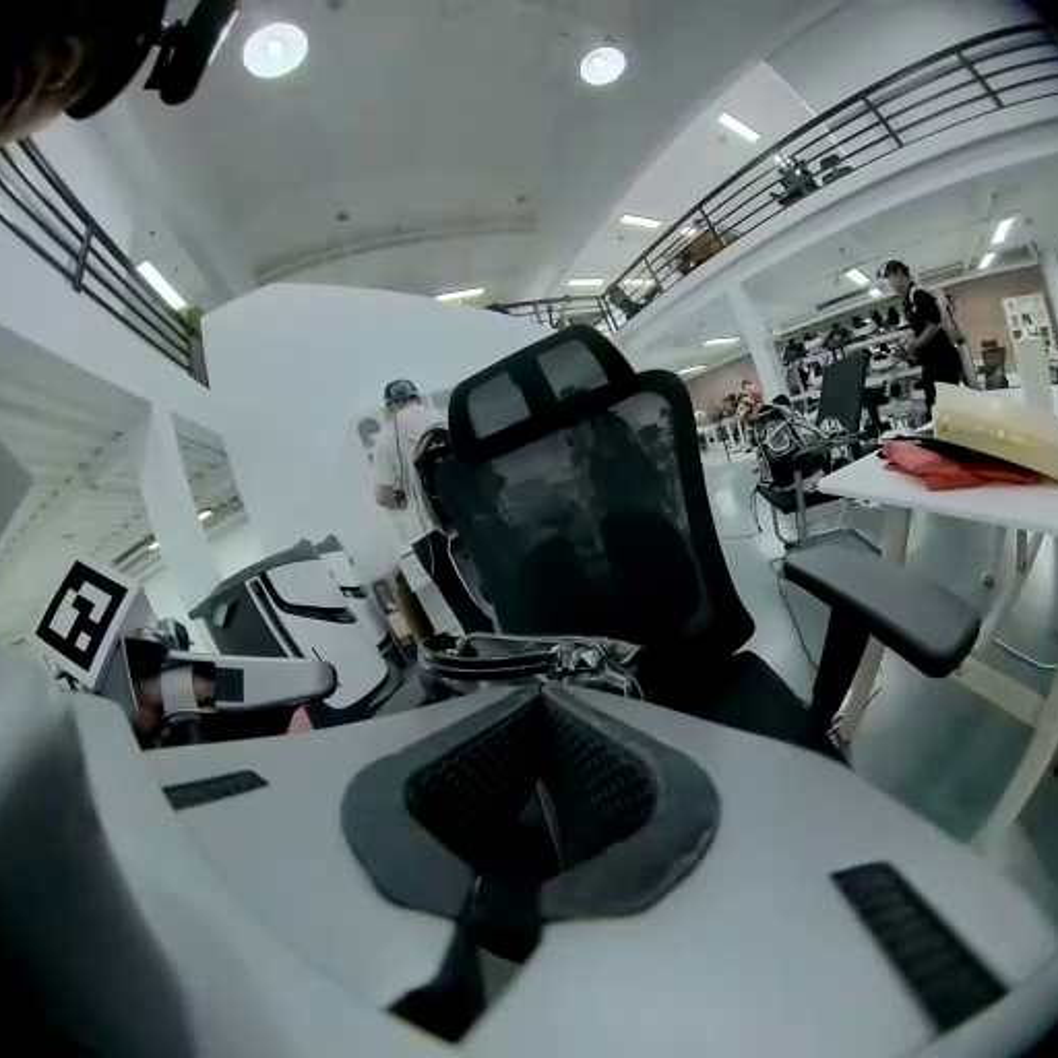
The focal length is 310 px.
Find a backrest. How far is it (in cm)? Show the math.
Pixel: (571, 482)
Edges: (463, 542), (702, 476)
Size in the image = sqrt((702 - 463)**2 + (542 - 476)**2) = 248 px
Actual size ~ 45.7 cm
Distance from the camera = focal length * actual size / size in the image = 310 * 45.7 / 248 = 57.1 cm
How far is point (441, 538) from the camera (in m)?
1.23
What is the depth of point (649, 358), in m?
4.52
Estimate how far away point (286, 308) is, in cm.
186.3
